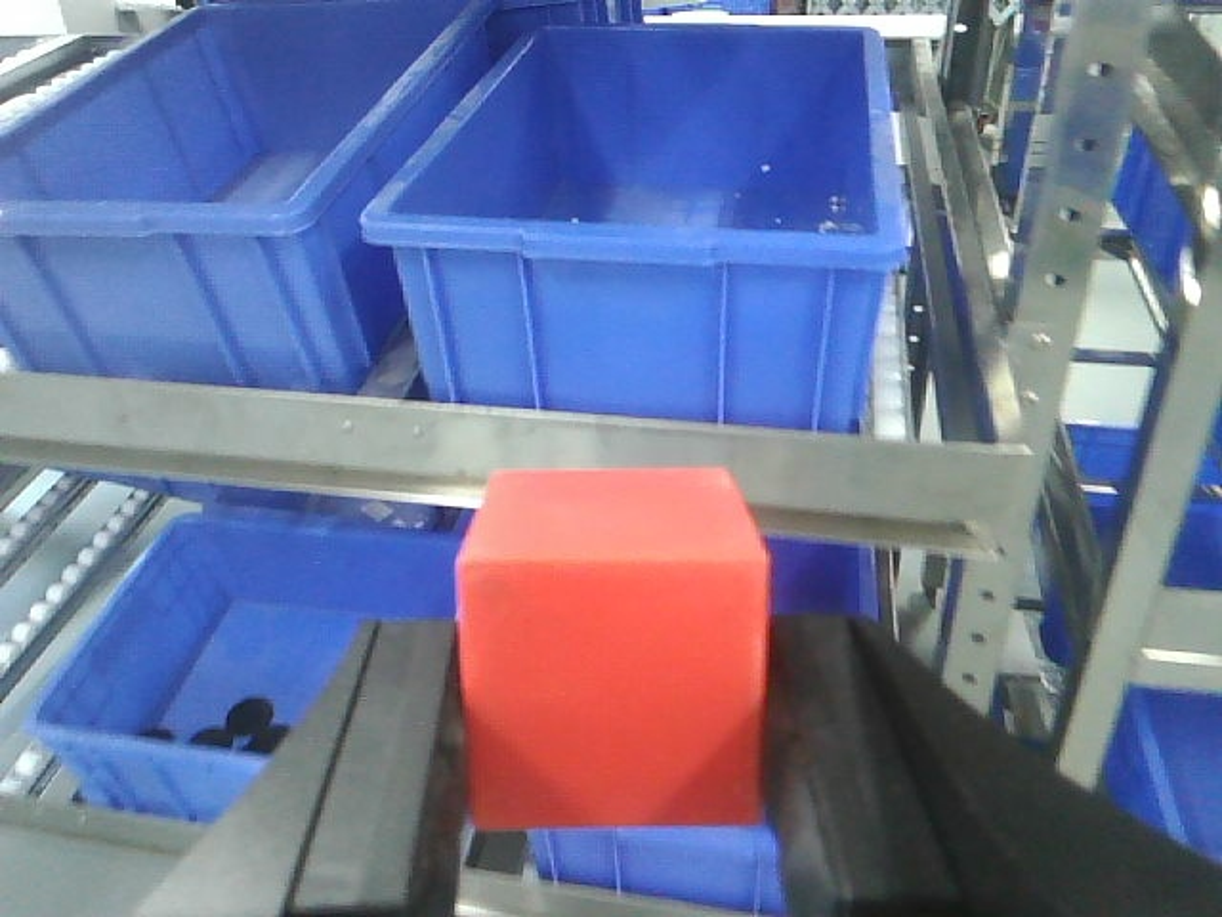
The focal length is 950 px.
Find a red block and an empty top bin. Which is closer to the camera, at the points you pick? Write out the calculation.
Red block: pixel (611, 572), depth ≈ 9.8 cm
Empty top bin: pixel (650, 325), depth ≈ 65.7 cm
Comparison: 9.8 < 65.7
Closer: red block
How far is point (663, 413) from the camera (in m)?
0.708
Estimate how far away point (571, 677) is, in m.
0.103
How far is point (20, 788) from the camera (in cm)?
149.2
